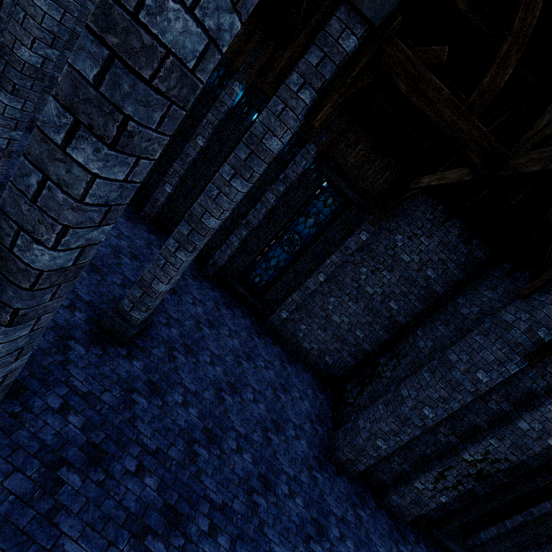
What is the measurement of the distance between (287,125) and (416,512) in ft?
33.0

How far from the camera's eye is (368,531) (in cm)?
664

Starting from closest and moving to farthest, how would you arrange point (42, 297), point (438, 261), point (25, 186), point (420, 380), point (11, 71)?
point (25, 186)
point (42, 297)
point (11, 71)
point (420, 380)
point (438, 261)

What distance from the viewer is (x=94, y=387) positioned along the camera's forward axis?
15.5ft

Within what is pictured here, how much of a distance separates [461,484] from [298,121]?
367 inches

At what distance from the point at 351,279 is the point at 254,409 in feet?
16.9

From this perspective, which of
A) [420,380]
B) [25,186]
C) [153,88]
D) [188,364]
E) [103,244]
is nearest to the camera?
[153,88]

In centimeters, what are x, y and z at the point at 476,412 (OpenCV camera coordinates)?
(495, 337, 681)

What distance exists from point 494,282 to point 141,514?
9606mm

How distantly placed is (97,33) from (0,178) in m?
6.23

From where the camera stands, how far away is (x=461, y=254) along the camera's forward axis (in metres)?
8.70

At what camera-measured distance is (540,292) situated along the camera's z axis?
6.08 m

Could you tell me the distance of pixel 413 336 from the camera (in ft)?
29.6

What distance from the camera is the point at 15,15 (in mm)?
4316

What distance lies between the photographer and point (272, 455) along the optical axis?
6301 millimetres

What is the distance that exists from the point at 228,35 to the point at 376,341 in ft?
32.4

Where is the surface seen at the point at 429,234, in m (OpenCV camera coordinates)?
(4.85, -1.32, 8.70)

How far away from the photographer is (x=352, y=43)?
12.4 ft

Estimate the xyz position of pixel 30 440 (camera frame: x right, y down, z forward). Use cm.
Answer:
(-328, 220, 369)

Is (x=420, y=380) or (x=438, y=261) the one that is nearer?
(x=420, y=380)

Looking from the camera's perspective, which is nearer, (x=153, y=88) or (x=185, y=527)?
(x=153, y=88)

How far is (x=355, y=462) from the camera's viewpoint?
742cm

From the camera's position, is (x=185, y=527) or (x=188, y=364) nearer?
(x=185, y=527)
